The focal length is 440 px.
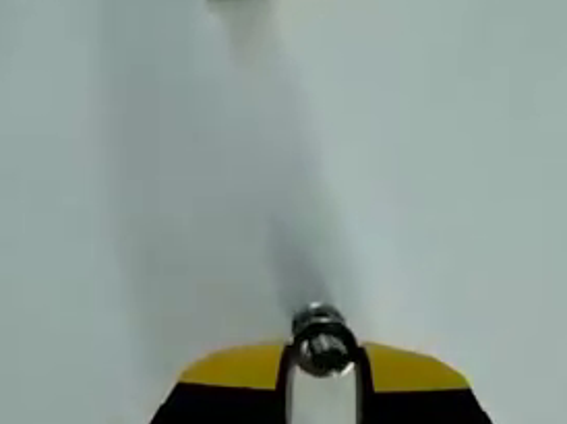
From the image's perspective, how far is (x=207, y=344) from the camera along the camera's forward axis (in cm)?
16.9

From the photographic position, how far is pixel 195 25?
0.185m

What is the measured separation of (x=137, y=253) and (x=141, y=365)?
1.84 inches

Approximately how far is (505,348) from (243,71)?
167 millimetres

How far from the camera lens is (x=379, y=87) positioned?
181 millimetres

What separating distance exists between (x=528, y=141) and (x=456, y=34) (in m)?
0.062

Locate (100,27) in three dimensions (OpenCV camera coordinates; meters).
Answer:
(-0.090, -0.086, 0.185)

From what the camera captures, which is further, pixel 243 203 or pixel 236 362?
pixel 243 203

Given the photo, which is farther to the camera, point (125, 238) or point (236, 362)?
point (125, 238)

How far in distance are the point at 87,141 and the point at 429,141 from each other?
149mm

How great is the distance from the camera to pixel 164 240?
17.4 centimetres

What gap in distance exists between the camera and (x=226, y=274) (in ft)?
0.565

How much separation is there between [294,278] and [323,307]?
16mm

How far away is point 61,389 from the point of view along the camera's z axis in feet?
0.545

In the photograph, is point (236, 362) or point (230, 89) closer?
point (236, 362)

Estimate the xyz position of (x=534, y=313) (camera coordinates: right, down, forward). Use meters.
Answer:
(0.110, 0.048, 0.170)

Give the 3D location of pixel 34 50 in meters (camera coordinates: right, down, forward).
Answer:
(-0.127, -0.076, 0.184)

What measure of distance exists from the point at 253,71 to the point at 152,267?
9.3 cm

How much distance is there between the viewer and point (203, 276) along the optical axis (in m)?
0.172

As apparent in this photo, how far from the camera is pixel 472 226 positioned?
0.174 metres

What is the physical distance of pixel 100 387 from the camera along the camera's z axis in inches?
6.55
